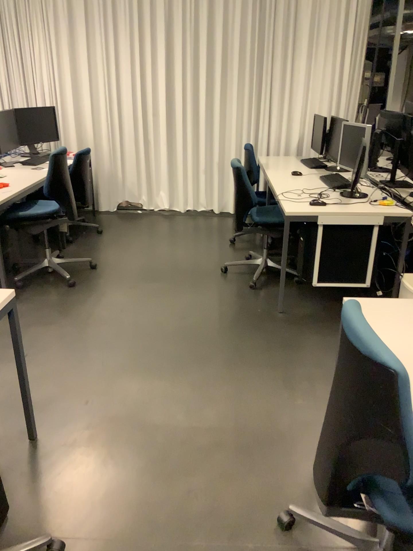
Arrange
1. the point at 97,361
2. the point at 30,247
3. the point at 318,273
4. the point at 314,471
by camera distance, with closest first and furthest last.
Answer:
the point at 314,471, the point at 97,361, the point at 318,273, the point at 30,247

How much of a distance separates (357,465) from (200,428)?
1.06 meters

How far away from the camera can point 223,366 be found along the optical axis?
8.57 feet

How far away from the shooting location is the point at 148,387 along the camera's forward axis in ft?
7.95

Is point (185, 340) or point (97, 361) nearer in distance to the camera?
point (97, 361)

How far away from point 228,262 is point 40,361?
195 centimetres

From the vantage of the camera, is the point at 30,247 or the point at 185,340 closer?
the point at 185,340

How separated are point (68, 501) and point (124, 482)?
220 millimetres

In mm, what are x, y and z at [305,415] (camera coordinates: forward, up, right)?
(2223, -707, 484)

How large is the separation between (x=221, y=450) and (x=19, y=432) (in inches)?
36.1

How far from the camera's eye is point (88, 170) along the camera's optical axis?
477 cm

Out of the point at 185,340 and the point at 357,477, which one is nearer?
the point at 357,477

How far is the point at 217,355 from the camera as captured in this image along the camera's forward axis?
272 centimetres

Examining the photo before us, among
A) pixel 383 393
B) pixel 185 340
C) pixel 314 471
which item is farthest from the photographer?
pixel 185 340

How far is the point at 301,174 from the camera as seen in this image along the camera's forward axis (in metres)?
4.06

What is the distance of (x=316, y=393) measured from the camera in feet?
7.75

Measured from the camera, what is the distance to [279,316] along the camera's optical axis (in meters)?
3.15

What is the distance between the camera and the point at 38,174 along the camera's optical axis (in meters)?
3.77

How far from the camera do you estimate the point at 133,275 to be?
3.80 meters

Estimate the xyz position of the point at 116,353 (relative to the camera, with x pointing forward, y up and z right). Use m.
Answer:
(2.72, -0.49, -0.53)

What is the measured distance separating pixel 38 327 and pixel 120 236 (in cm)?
190

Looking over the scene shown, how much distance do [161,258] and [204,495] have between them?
261 centimetres

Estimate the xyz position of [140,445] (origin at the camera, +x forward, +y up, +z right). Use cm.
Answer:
(203, -78, -29)
